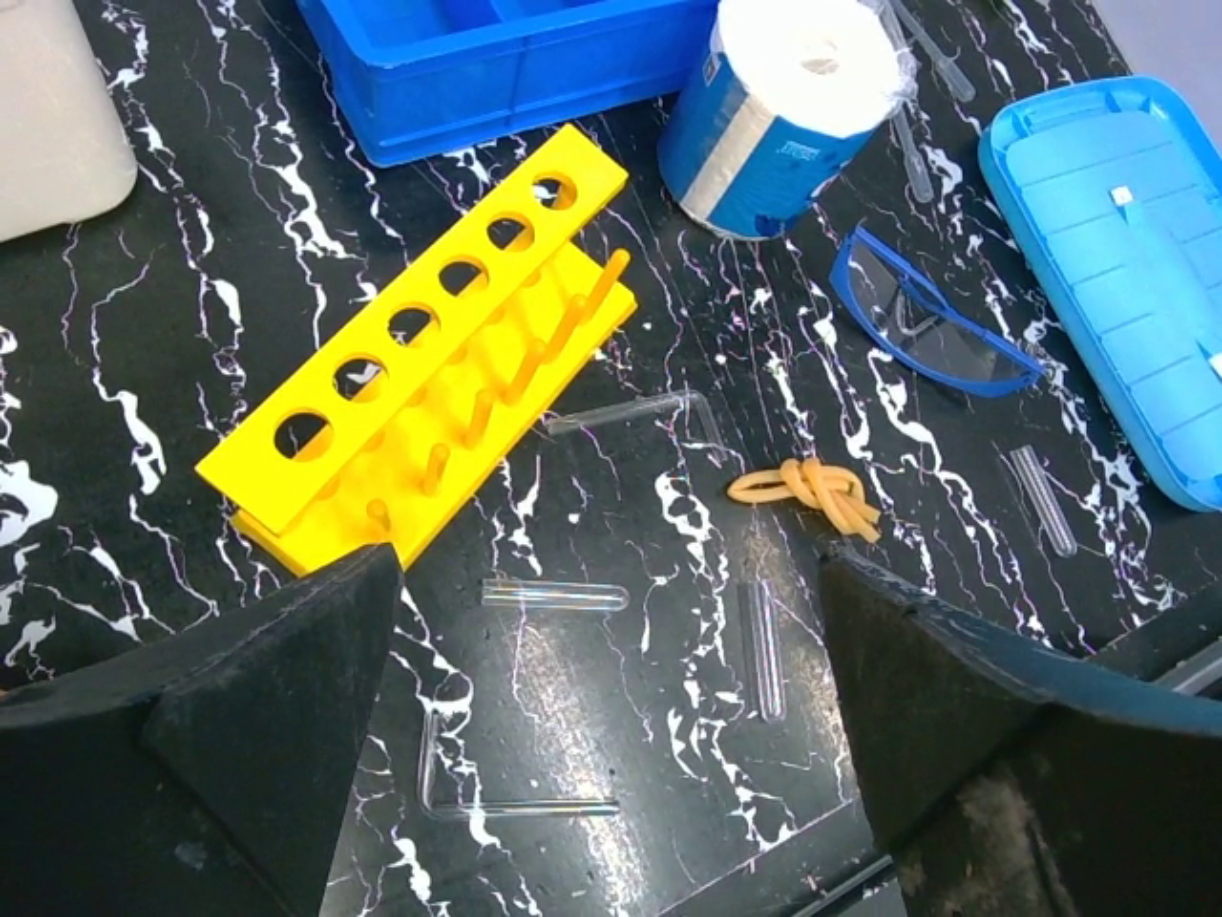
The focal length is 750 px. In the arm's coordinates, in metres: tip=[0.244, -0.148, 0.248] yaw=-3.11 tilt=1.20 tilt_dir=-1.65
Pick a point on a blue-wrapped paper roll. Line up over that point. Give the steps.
Blue-wrapped paper roll: pixel (799, 77)
Spot straight below the gripper: (474, 647)
Gap right in the image ~ 0.136 m
Gap up in the image ~ 0.287 m
Image right, in the arm's axes = (cos(yaw), sin(yaw)) = (cos(-3.11), sin(-3.11)) = (-1.000, -0.032)
Image up, in the arm's axes = (-sin(yaw), cos(yaw)) = (0.032, -1.000)
Move = gap right * image right + gap up * image up = 0.136 * (-1.000, -0.032) + 0.287 * (0.032, -1.000) = (-0.127, -0.291) m
New position = tip + move = (0.244, -0.148) + (-0.127, -0.291) = (0.117, -0.439) m
Distance to move = sqrt((-0.127)**2 + (-0.291)**2) = 0.318 m
Lined up to begin with (within 0.02 m)? 0.318 >= 0.02, so no
